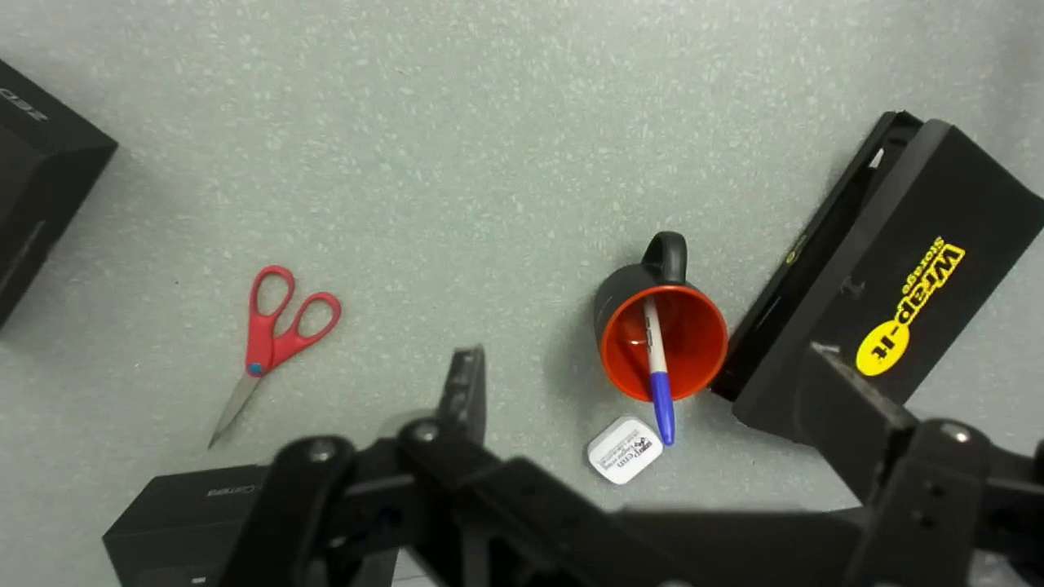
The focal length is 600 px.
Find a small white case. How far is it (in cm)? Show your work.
Position in the image: (625, 447)
Edges: (598, 471), (649, 428)
Size in pixels = √((649 - 598)² + (471 - 428)²) = 67 px
Physical size ≈ 6.0 cm
Depth = focal length × physical size / size in pixels = 600 × 6.0 / 67 = 53.7 cm
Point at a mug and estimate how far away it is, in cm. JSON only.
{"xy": [694, 328], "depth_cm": 46.1}
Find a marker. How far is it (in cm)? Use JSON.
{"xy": [654, 337], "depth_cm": 44.4}
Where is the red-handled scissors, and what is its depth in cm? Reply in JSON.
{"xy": [270, 349], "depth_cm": 48.6}
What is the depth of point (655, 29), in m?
0.430
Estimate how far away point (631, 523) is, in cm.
9.2
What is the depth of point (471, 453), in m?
0.108
